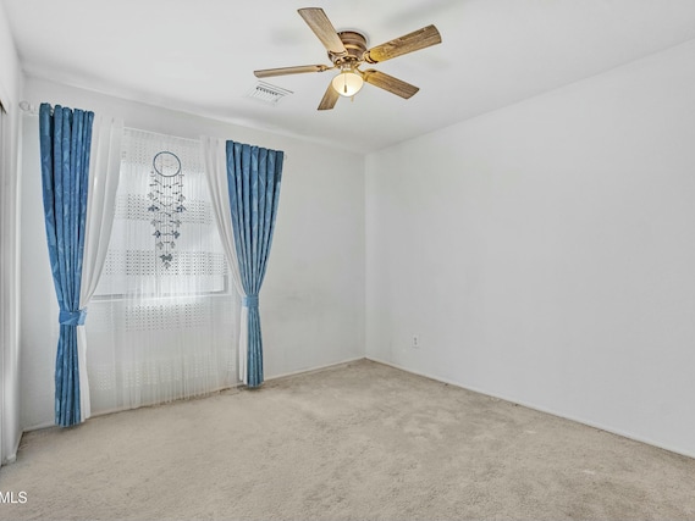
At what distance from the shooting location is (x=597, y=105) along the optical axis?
2811 mm

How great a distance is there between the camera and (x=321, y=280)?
13.9 feet

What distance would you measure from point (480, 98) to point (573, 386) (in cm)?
230

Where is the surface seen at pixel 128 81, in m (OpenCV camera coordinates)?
(-1.57, -1.29, 2.74)

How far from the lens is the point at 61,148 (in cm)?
257

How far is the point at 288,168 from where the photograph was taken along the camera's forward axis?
157 inches

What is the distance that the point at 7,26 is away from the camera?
6.74 feet

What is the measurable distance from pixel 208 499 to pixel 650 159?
3.26m

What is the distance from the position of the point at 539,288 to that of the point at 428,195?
1393 mm

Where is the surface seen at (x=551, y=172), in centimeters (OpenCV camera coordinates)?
(155, -67, 306)

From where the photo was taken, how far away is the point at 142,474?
2086 mm

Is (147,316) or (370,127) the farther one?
(370,127)

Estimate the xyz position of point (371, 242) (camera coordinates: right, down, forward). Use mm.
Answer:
(277, -214, 4591)

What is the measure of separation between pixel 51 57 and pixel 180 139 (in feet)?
3.12

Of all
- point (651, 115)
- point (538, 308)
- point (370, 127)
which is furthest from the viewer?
point (370, 127)

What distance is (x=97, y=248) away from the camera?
108 inches

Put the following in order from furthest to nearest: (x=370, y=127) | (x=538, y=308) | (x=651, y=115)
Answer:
(x=370, y=127) → (x=538, y=308) → (x=651, y=115)

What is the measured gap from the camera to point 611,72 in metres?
2.75

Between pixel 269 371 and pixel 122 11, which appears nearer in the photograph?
pixel 122 11

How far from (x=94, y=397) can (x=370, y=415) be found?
205 cm

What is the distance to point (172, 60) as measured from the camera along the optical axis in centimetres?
250

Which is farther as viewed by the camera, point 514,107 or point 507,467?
point 514,107

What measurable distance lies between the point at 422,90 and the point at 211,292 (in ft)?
7.80
